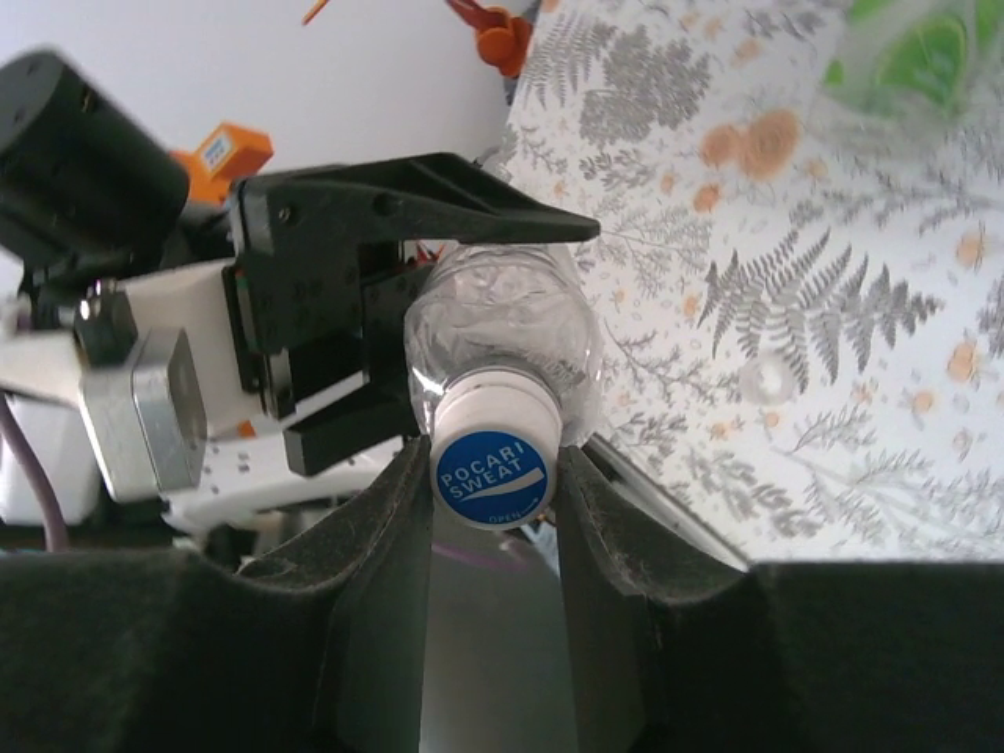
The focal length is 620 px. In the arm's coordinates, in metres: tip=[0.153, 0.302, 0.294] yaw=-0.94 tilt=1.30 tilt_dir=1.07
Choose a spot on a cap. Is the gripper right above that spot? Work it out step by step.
Cap: at (491, 454)
Going straight down, the gripper lands at: (984, 475)
Offset right in the picture ~ 0.012 m, ignoring height (the point only appears left of the landing spot because of the viewpoint)
Offset up in the picture ~ -0.002 m
Picture right, in the arm's axes = (cos(yaw), sin(yaw)) = (cos(-0.94), sin(-0.94)) = (0.590, -0.808)
Picture up, in the arm's axes = (-sin(yaw), cos(yaw)) = (0.808, 0.590)
Move = offset right * picture right + offset up * picture up = 0.012 * (0.590, -0.808) + (-0.002) * (0.808, 0.590) = (0.005, -0.011) m
New position = tip + move = (0.153, 0.302) + (0.005, -0.011) = (0.158, 0.291) m
Length of the move = sqrt(0.005**2 + (-0.011)**2) = 0.012 m
Lined up (within 0.02 m)? 0.012 < 0.02, so yes
